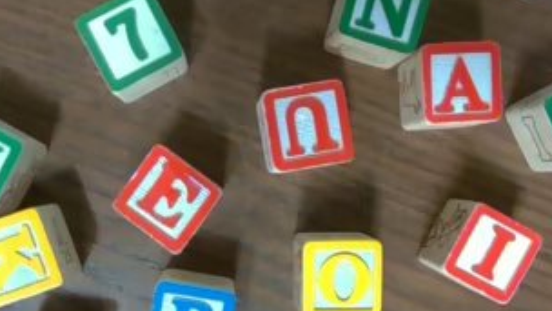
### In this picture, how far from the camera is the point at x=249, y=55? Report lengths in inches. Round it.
10 inches

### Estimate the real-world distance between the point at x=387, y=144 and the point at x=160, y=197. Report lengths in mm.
98 millimeters

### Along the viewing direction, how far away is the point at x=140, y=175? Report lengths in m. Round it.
0.21 meters

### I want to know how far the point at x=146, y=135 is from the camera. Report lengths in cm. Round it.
24 centimeters

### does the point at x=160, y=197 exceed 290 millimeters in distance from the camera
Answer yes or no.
no

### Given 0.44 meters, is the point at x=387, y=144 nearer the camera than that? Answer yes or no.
yes

